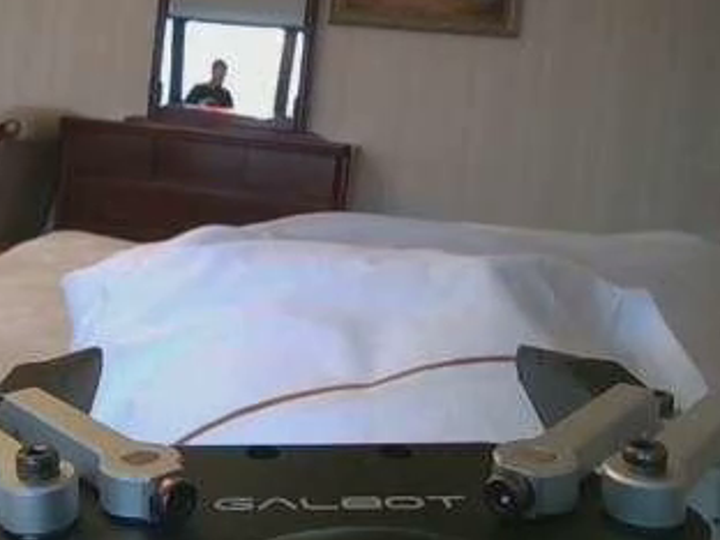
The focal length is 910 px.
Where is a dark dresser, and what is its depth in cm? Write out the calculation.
Location: (144, 181)
Endpoints: (60, 174), (348, 195)
Size in pixels = sqrt((348 - 60)^2 + (195 - 174)^2) = 289 px
Physical size: about 113.4 cm
Distance from the camera = focal length * physical size / size in pixels = 910 * 113.4 / 289 = 357.1 cm
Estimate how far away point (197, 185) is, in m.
3.512
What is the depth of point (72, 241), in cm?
199.3
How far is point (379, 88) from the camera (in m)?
3.848
